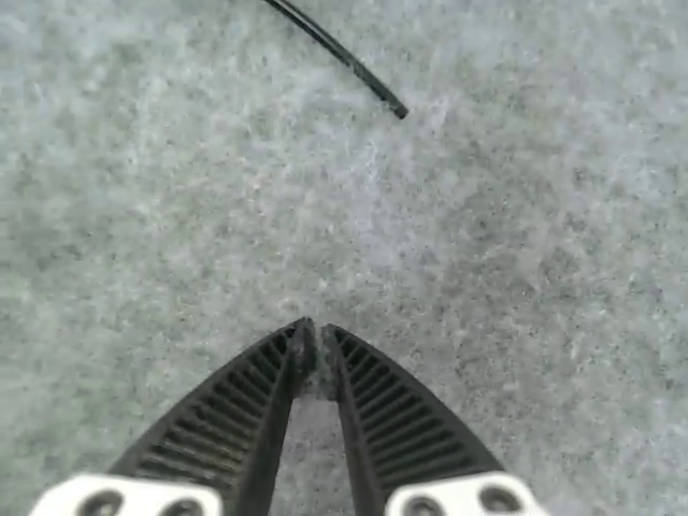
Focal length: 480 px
**What distance separates the surface at (405,466) from the surface at (434,180)?
1. 82 mm 2. 55 mm**
1. 82 mm

**How far would I have to move to get from the surface at (225,159) to the surface at (115,340) in a straight line?
1. 53 mm 2. 83 mm 3. 33 mm 4. 21 mm**
1. 53 mm

**Estimate the depth separation of the surface at (434,180) relative to the surface at (115,340).**
20 mm

**Please give distance of the surface at (367,448) from the surface at (128,416).
1. 35 mm 2. 19 mm 3. 66 mm**
3. 66 mm

